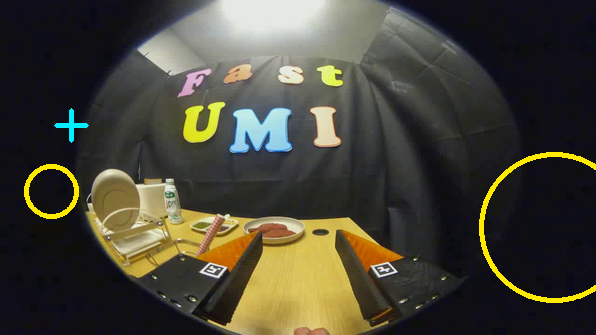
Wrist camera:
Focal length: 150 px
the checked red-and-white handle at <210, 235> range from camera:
0.165 meters
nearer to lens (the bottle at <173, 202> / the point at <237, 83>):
the bottle at <173, 202>
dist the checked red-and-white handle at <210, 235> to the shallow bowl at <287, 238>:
0.250 meters
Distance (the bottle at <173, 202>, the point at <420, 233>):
1.058 meters
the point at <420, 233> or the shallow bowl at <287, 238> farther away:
the point at <420, 233>
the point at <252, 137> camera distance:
0.786 meters
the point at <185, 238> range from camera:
0.326 meters
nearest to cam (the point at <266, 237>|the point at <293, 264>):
the point at <293, 264>
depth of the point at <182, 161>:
0.719 meters
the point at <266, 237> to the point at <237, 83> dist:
1.024 meters
